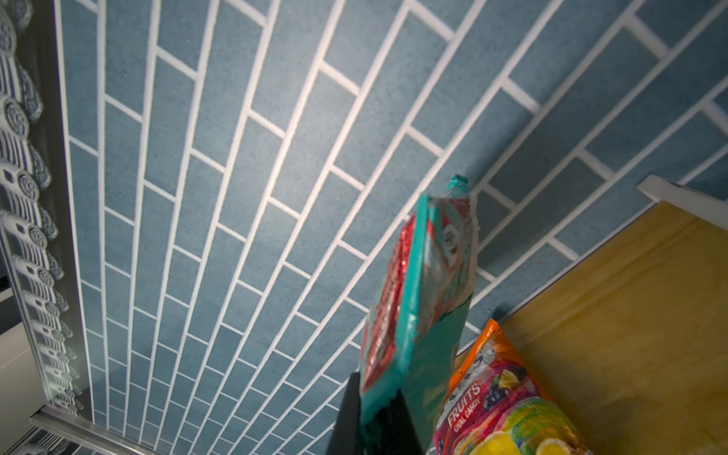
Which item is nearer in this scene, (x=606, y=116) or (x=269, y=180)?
(x=606, y=116)

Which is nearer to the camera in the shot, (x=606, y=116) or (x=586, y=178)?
(x=606, y=116)

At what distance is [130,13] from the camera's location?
203 millimetres

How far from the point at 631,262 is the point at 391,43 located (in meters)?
0.249

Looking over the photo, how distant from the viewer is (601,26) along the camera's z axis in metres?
0.168

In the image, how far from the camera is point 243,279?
0.325m

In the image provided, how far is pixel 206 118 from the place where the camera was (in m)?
0.234

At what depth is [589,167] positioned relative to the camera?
0.685 feet

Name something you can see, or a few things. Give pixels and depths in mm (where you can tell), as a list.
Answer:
- teal snack packet [425,295]
- orange-pink snack packet [499,401]: 205 mm

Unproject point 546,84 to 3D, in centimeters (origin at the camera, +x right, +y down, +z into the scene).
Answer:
(12.9, -10.5, 18.7)

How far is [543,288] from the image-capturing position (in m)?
0.269

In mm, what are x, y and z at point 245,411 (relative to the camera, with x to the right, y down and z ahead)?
(-243, 314, 495)

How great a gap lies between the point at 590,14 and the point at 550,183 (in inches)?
4.23

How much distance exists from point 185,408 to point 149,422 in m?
0.166

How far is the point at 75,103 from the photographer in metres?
0.245

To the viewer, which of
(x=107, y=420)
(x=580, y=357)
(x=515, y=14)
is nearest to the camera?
(x=515, y=14)

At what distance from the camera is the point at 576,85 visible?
185 mm

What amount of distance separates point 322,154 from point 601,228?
261 mm
